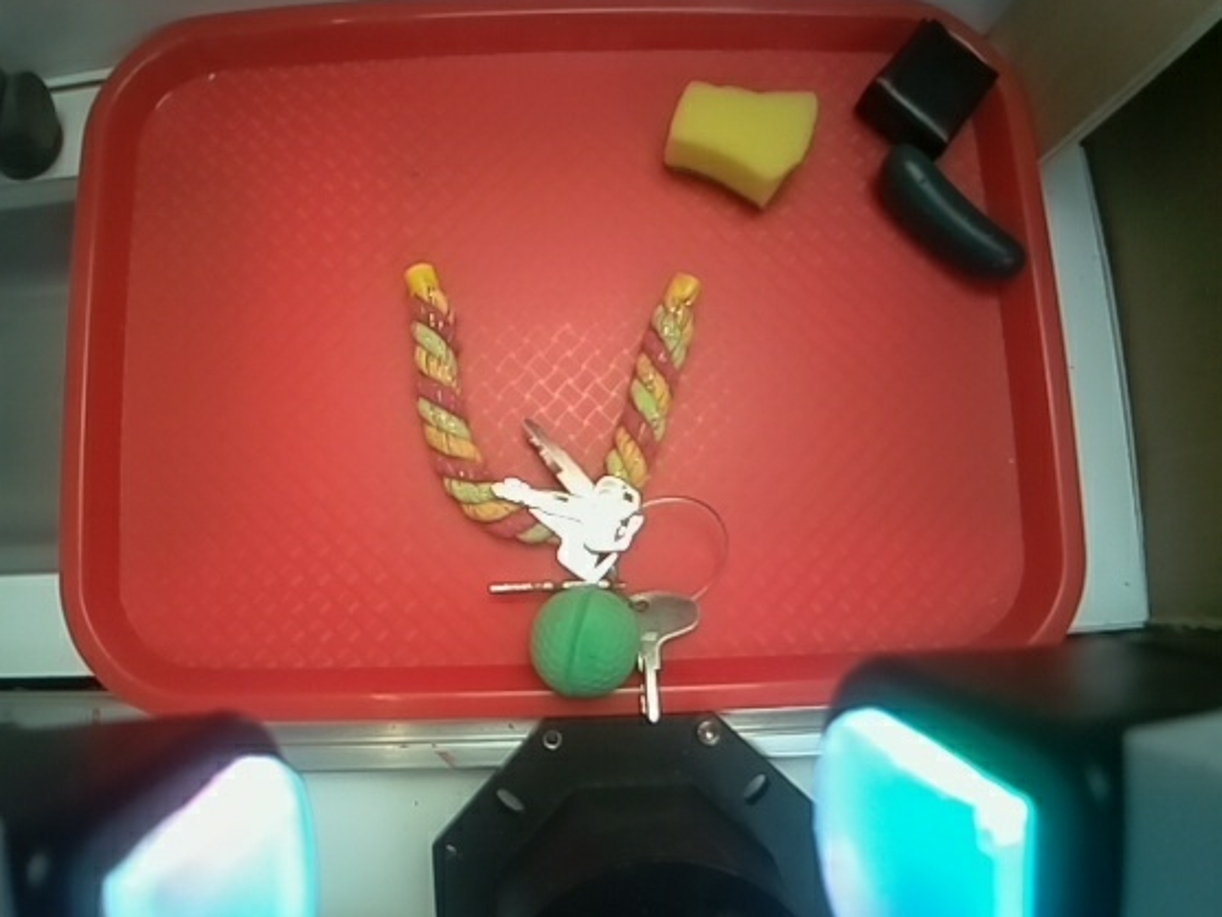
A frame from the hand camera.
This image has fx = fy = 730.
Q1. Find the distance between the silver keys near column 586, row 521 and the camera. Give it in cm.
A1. About 27.5 cm from the camera.

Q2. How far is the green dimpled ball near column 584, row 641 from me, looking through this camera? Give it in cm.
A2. 24.9 cm or so.

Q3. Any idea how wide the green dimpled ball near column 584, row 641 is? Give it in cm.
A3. 3.8 cm or so.

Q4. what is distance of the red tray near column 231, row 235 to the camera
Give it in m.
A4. 0.288 m, roughly.

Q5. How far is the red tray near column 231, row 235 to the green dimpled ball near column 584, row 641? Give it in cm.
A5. Looks like 21.6 cm.

